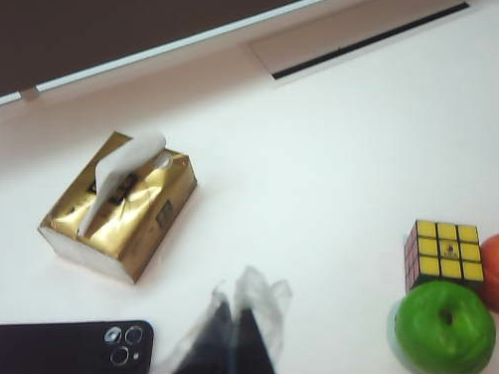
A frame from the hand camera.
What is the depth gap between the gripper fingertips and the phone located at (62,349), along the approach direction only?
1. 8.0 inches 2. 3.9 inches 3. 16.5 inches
1.

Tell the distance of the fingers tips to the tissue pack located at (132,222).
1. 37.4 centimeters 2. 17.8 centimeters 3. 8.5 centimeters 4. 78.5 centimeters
1.

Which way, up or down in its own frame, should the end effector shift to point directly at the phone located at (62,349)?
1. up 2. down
2.

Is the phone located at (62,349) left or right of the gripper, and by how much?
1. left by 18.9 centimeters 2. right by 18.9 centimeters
1.

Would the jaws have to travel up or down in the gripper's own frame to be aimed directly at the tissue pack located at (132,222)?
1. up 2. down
2.

